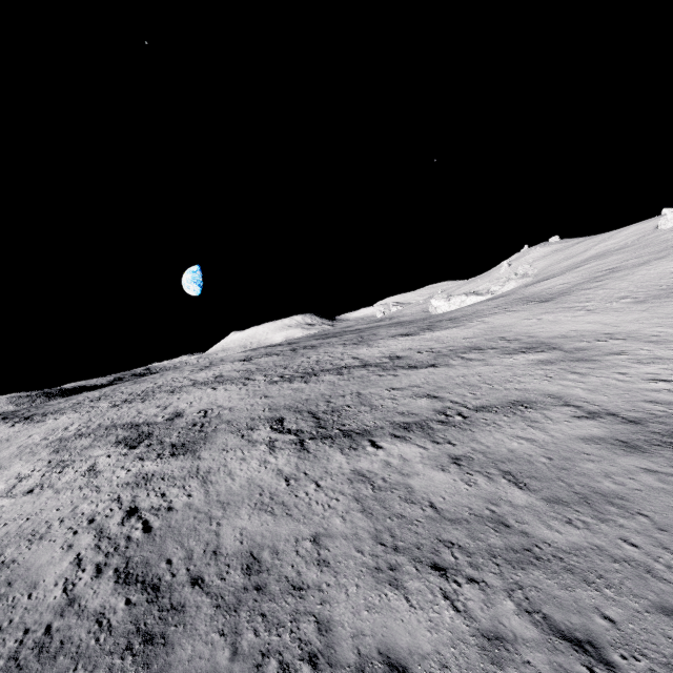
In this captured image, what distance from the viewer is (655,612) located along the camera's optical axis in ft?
26.1

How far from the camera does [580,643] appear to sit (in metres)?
7.57

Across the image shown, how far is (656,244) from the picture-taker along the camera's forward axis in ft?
179

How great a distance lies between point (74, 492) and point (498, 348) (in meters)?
34.1

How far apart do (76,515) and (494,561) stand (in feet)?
61.5

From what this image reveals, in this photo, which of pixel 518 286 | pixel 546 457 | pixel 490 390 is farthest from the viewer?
pixel 518 286

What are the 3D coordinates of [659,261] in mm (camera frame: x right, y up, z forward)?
(42732, 9936, 44469)

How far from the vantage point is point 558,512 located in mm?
11453

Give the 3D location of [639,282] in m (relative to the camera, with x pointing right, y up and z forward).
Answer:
(36.06, 6.44, 40.00)

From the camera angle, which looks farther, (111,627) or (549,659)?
(111,627)

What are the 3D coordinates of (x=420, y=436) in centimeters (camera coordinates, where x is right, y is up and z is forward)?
(455, -547, 1833)

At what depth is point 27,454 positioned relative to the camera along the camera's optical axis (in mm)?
31938

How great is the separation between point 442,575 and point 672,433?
13.0 metres

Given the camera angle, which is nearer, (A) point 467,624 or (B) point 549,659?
(B) point 549,659

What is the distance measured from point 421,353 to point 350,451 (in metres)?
21.3

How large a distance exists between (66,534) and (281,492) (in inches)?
379

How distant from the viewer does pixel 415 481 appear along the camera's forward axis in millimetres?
14461

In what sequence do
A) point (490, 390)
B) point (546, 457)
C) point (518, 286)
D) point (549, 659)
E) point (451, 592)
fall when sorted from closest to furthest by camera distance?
point (549, 659)
point (451, 592)
point (546, 457)
point (490, 390)
point (518, 286)

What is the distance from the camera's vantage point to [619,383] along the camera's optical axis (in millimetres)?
20312

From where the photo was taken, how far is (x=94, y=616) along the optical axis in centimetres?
1023

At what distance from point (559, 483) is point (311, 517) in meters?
9.65

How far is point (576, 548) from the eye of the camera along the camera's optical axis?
9984 mm

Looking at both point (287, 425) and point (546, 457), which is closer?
point (546, 457)
